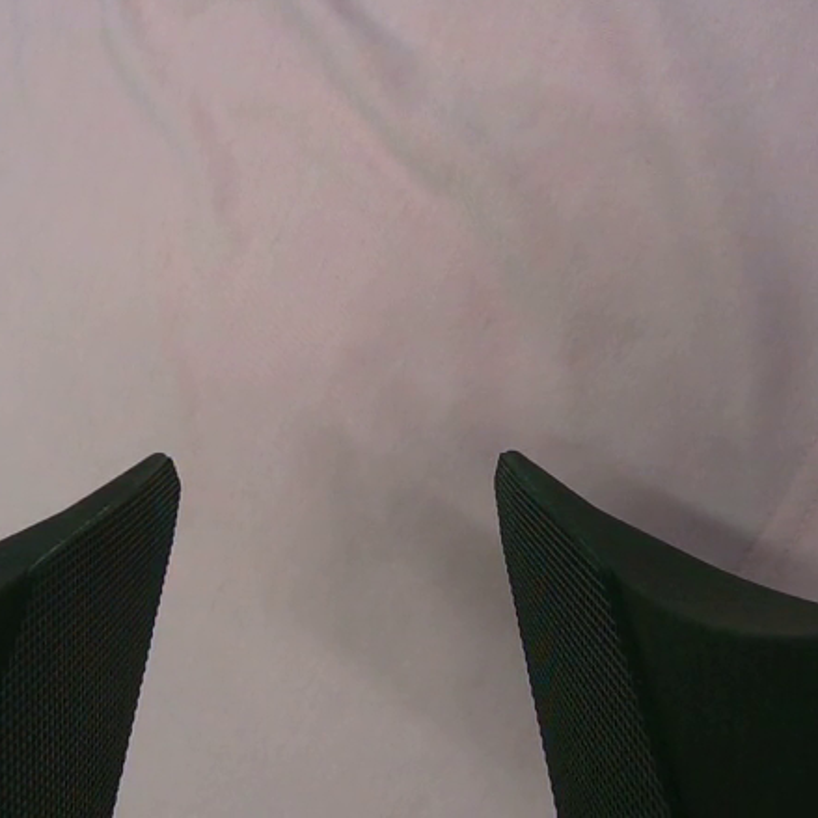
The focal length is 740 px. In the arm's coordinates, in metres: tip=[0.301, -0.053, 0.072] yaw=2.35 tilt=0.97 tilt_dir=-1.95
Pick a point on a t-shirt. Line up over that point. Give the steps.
T-shirt: pixel (328, 213)
Where the gripper would land: (447, 444)
Offset right in the image: about -0.036 m
Offset up in the image: about 0.066 m
Image right, in the arm's axes = (cos(yaw), sin(yaw)) = (cos(2.35), sin(2.35)) = (-0.703, 0.711)
Image up, in the arm's axes = (-sin(yaw), cos(yaw)) = (-0.711, -0.703)
Move = offset right * image right + offset up * image up = -0.036 * (-0.703, 0.711) + 0.066 * (-0.711, -0.703) = (-0.022, -0.072) m
Goal = tip + move = (0.301, -0.053) + (-0.022, -0.072) = (0.279, -0.125) m
Distance to move = sqrt((-0.022)^2 + (-0.072)^2) = 0.075 m
Already lined up (within 0.02 m)? 0.075 >= 0.02, so no
